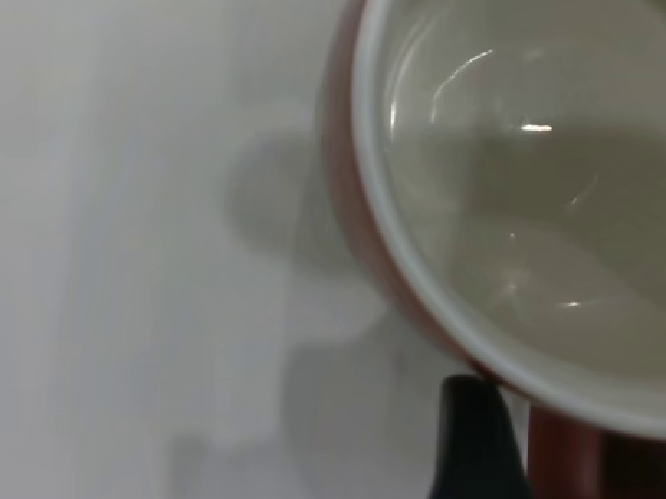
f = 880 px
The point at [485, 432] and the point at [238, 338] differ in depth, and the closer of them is the point at [485, 432].
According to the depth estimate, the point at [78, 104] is 212mm from the camera.
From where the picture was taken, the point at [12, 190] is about 214mm away.
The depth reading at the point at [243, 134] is 207mm.
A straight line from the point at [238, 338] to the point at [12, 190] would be 66mm long.
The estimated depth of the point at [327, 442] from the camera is 210mm.
